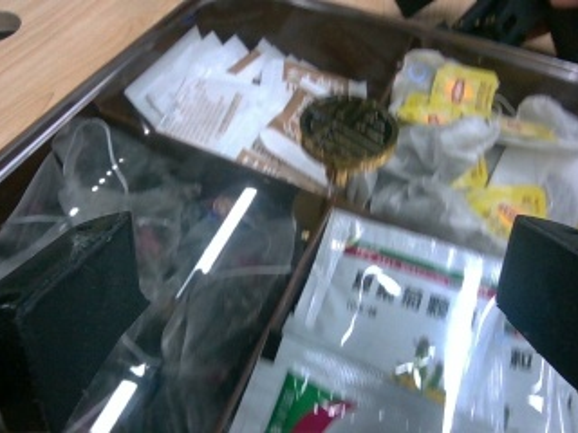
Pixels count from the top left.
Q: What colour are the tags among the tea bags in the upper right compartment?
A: Yellow with red
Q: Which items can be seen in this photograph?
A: A dark divided tray holds paper packets, tagged tea bags, glossy sachets, clear plastic wrapping and a round disc, with black gripper jaws at the edges.
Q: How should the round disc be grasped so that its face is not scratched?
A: Gently, by its rim
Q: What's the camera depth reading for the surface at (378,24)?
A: Roughly 22.9cm.
